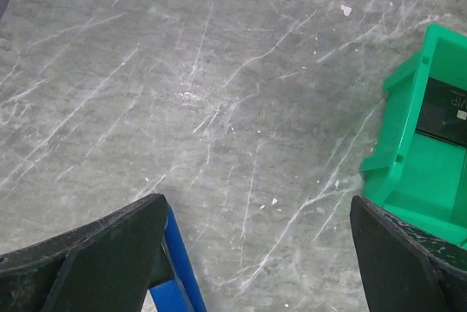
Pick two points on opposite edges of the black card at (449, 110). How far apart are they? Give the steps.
Actual size ≈ 5.9 cm
Edges: (440, 139), (457, 88)
Size in the image = √((457 - 440)² + (139 - 88)²) = 54 px
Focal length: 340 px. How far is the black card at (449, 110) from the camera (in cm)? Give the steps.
Distance = focal length × actual size / size in the image = 340 × 5.9 / 54 = 37.1 cm
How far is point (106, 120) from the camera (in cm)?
33.2
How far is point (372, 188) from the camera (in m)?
0.311
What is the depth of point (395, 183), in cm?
27.7
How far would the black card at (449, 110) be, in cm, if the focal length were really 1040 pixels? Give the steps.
Distance = focal length × actual size / size in the image = 1040 × 5.9 / 54 = 113.6 cm
